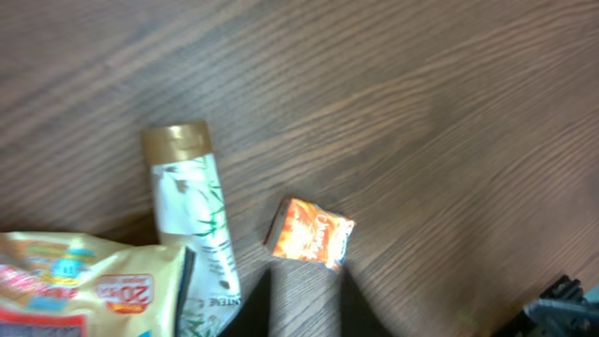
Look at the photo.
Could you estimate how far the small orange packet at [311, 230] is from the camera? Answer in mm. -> about 266 millimetres
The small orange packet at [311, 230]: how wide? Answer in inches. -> about 1.9 inches
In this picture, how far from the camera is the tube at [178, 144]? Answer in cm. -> about 21.2 centimetres
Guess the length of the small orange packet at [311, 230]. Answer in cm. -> about 7.0 centimetres
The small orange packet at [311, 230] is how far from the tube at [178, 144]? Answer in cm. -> about 13.0 centimetres
